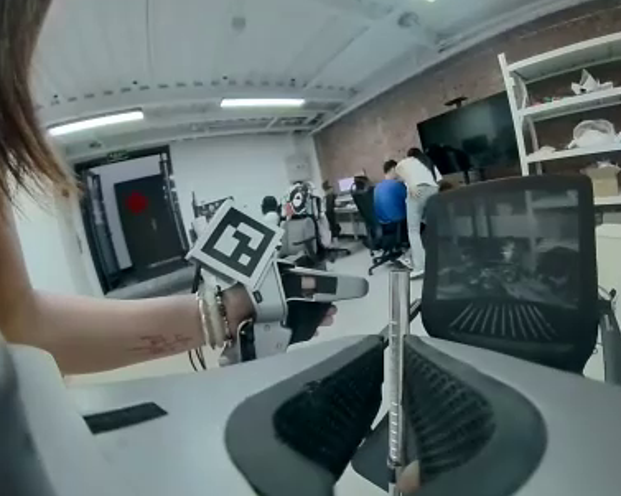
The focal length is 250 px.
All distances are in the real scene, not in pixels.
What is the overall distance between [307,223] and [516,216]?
215.3 centimetres

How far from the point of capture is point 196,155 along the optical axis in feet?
16.67

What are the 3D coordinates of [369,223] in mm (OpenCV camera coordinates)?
(672, -279, 2817)

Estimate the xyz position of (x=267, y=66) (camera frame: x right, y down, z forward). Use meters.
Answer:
(-0.747, -2.476, 3.080)

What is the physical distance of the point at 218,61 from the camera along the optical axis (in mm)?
2736

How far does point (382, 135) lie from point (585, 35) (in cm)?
323.5

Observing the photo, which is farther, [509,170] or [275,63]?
[275,63]

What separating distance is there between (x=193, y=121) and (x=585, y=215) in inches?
201.84

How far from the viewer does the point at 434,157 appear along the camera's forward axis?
8.725 feet

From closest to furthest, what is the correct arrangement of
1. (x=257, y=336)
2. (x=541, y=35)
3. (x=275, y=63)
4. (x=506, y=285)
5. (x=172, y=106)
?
(x=257, y=336) < (x=506, y=285) < (x=541, y=35) < (x=275, y=63) < (x=172, y=106)

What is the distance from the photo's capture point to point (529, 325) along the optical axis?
480 mm

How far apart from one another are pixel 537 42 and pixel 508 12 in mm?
516

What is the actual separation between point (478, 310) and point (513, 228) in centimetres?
25.8

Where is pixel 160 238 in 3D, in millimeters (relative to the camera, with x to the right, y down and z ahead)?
(-3204, -143, 5309)

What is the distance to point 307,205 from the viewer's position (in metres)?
2.57

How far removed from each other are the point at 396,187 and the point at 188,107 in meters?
3.77

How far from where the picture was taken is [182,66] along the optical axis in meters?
2.64

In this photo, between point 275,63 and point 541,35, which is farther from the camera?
point 275,63

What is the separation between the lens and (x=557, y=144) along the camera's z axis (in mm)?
1586

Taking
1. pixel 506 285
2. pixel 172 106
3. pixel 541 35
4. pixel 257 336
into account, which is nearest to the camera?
pixel 257 336

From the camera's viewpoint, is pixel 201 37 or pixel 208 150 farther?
pixel 208 150

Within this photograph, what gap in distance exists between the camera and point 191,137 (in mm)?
4697

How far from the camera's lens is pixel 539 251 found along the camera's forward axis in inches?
17.96
